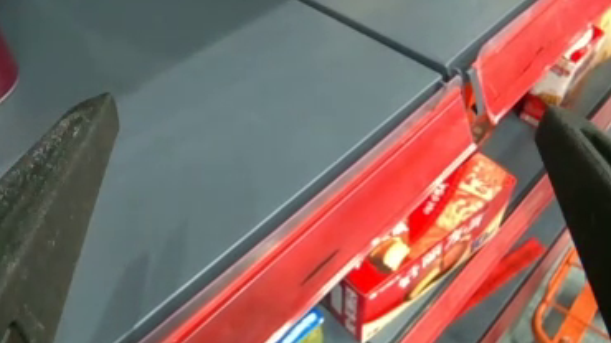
Please report the distance between the lens and the grey shelf at (x=250, y=93). A rough figure will do.
approximately 28 cm
How much distance separates the camera from point (x=580, y=160)? A rough figure will do.
approximately 11 cm
Please identify which of point (x=423, y=162) and point (x=492, y=251) is nearest the camera.
point (x=423, y=162)
Estimate how far from the lens point (x=185, y=220) is. A rough figure will do.
approximately 23 cm
